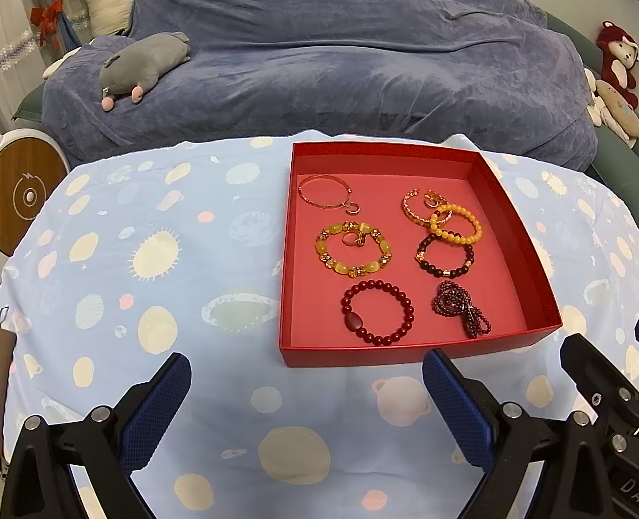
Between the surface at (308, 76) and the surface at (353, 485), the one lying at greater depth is the surface at (308, 76).
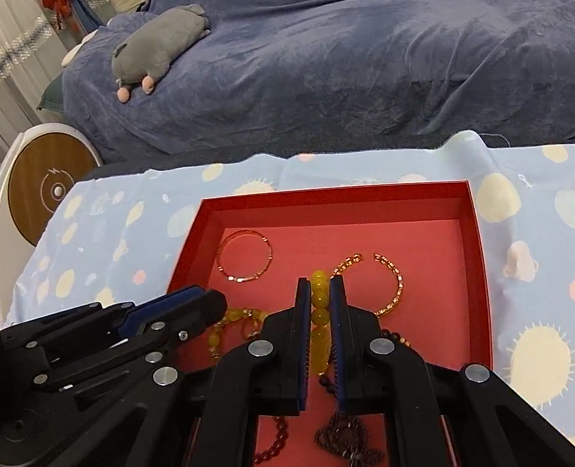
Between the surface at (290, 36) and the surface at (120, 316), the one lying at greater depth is the surface at (290, 36).
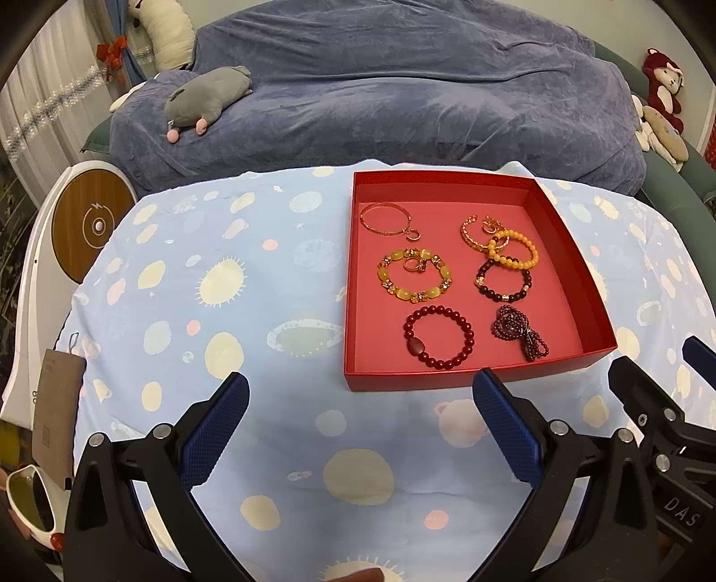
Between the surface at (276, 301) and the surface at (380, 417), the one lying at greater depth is the surface at (276, 301).
